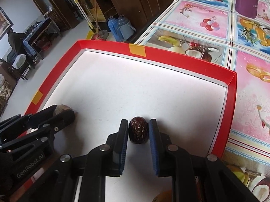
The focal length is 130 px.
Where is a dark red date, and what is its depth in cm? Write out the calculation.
Pixel: (138, 132)
Edges: (138, 116), (138, 144)
Size in the image = 144 - 116 = 28 px
Real size ≈ 2.6 cm
Depth = focal length * real size / size in the image = 130 * 2.6 / 28 = 12.1 cm
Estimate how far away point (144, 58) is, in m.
0.166
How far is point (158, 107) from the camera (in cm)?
13.6
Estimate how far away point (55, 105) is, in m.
0.156
